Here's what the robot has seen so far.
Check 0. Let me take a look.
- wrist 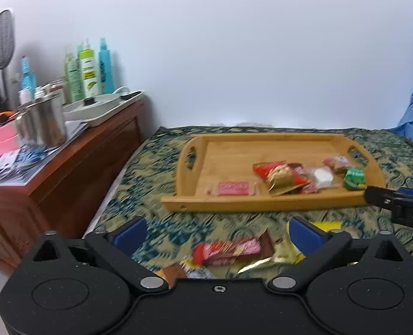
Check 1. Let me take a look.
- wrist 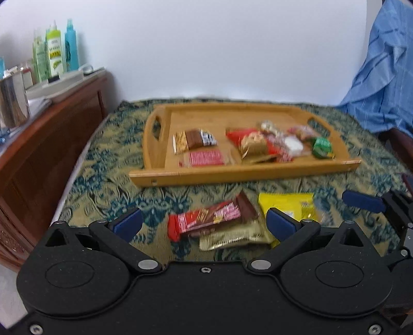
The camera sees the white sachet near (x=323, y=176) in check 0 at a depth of 32.8 cm.
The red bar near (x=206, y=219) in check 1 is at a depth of 18.9 cm.
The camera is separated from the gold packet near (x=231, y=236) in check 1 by 18.2 cm.
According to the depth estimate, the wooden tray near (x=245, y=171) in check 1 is 24.3 cm from the camera.
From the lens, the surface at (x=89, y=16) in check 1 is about 39.7 cm away.
